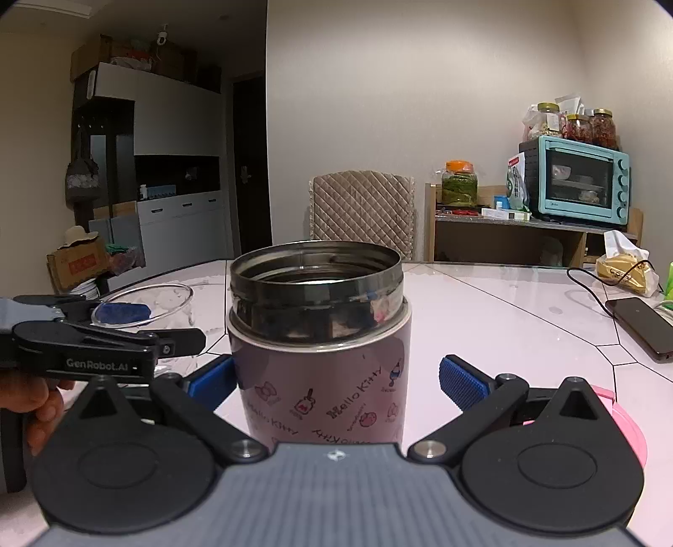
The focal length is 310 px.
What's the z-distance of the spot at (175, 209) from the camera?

Approximately 2323 millimetres.

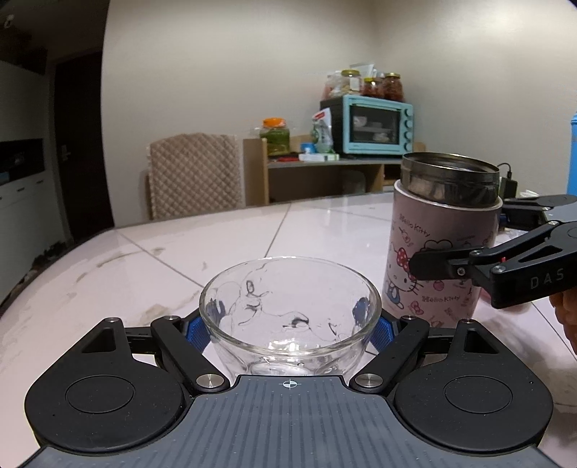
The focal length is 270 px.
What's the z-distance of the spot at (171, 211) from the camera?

Approximately 1141 millimetres.

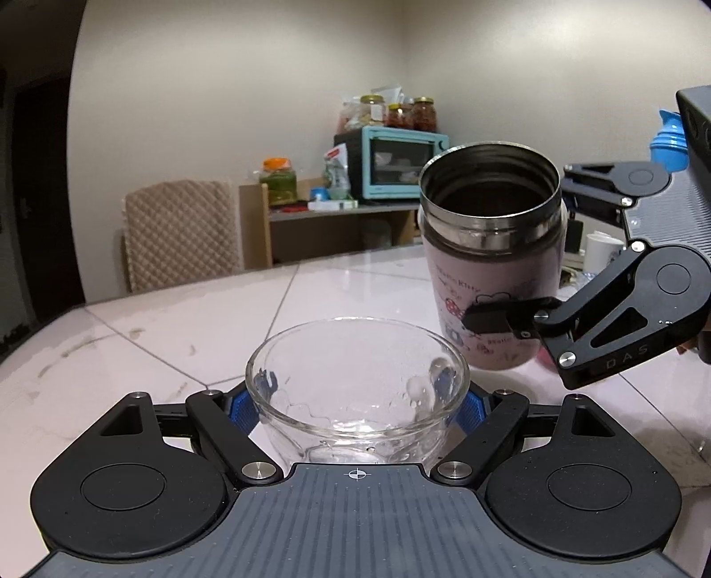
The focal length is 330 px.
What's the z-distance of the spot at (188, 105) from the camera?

Approximately 1041 millimetres.

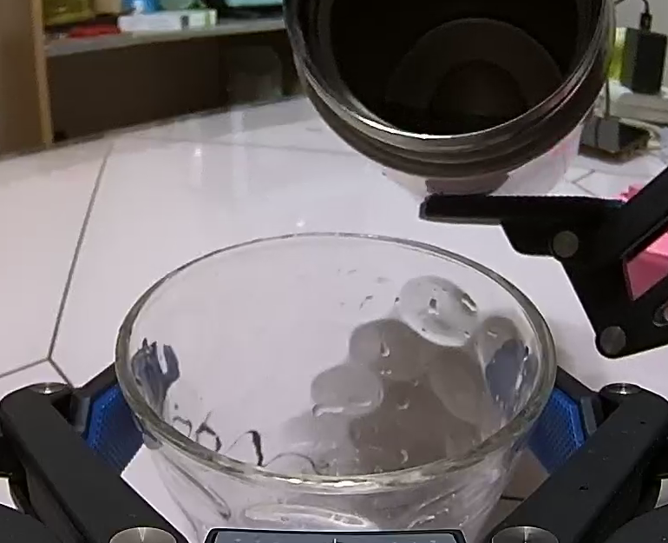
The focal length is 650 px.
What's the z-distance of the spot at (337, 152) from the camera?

Approximately 520 millimetres.

